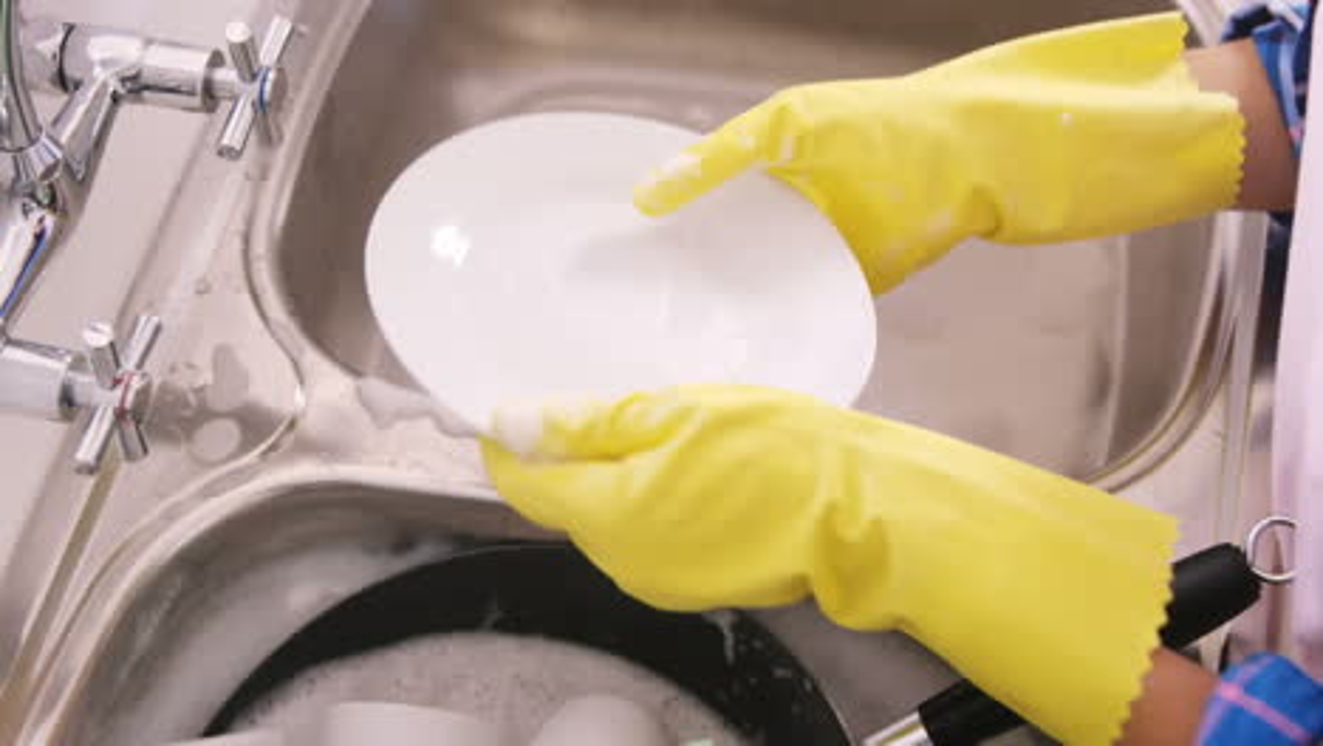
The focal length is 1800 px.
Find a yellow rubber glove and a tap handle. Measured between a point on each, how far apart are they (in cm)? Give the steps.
Yellow rubber glove: pixel (988, 145), depth ≈ 80.9 cm
Tap handle: pixel (117, 394), depth ≈ 71.6 cm
Offset across the image ≈ 37.9 cm
Depth offset = 80.9 - 71.6 = 9.3 cm
Straight-line distance = sqrt(offset across the image^2 + depth offset^2) = sqrt(37.9^2 + 9.3^2) = 39.0 cm
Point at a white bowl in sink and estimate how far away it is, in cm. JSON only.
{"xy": [603, 272], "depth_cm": 80.0}
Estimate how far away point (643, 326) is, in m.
0.79
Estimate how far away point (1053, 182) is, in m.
0.81
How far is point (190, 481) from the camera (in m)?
0.81
